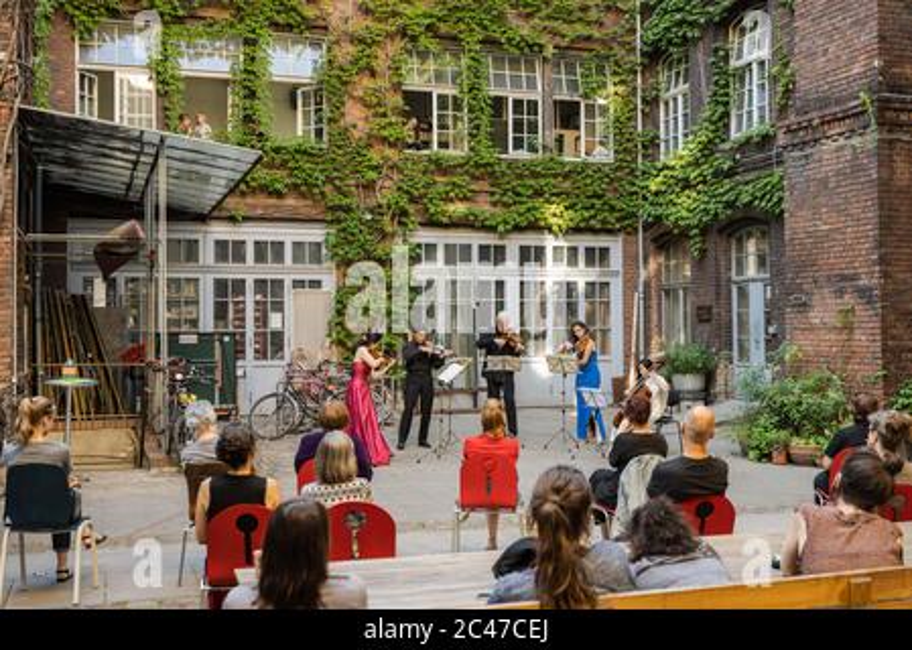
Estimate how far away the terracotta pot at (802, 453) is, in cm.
1253.1
